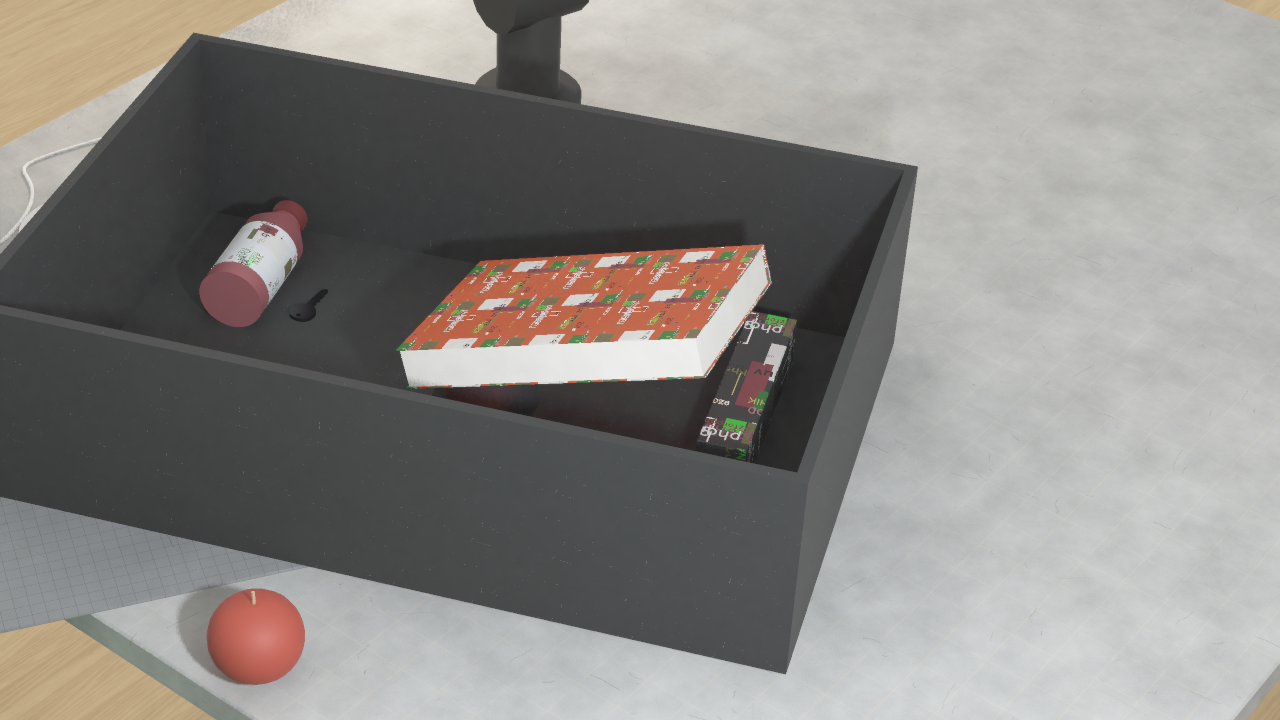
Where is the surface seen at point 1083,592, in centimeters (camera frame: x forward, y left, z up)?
(175.6, -31.9, -16.7)

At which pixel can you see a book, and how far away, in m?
(588,318), 1.740 m

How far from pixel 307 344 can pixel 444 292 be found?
13.0 cm

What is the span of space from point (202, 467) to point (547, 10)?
2.008 ft

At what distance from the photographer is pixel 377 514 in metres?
1.687

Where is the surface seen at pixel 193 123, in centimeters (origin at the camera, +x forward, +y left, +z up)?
(200.5, 36.6, 19.4)

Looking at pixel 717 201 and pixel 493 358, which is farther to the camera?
pixel 717 201

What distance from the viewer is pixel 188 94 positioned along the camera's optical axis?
1982 mm

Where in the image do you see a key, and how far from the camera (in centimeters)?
(307, 308), 197.1 centimeters

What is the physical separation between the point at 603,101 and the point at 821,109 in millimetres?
203

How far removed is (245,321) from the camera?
1.946m

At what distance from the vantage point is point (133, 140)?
1.894 metres

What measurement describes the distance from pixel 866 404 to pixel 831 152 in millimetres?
199

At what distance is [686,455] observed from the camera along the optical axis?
1586 mm

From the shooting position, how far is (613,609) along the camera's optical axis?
1.679 meters

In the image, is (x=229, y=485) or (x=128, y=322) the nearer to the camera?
(x=229, y=485)

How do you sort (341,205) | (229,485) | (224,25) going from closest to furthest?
(229,485), (341,205), (224,25)

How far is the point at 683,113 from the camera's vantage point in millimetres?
2257

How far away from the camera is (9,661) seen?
2918 millimetres
